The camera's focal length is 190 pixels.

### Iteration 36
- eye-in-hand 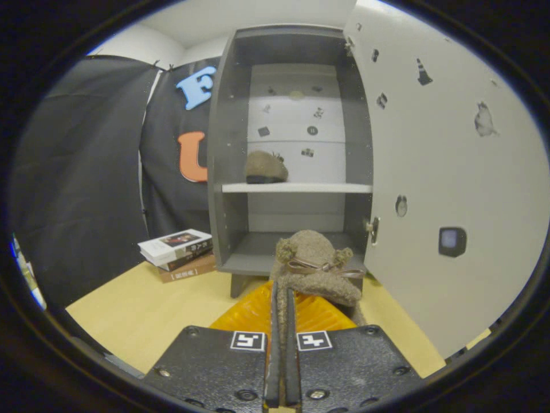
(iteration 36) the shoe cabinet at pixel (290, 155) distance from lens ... 62 centimetres

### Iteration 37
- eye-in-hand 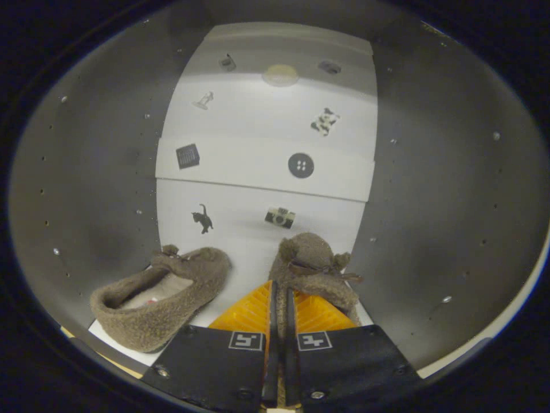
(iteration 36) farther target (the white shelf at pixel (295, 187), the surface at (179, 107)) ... the surface at (179, 107)
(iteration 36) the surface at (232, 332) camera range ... 7 centimetres
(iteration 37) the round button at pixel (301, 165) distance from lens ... 26 centimetres
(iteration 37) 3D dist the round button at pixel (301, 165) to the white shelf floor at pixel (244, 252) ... 17 centimetres
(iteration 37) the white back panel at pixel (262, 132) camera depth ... 25 centimetres
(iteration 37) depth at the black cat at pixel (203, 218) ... 27 centimetres
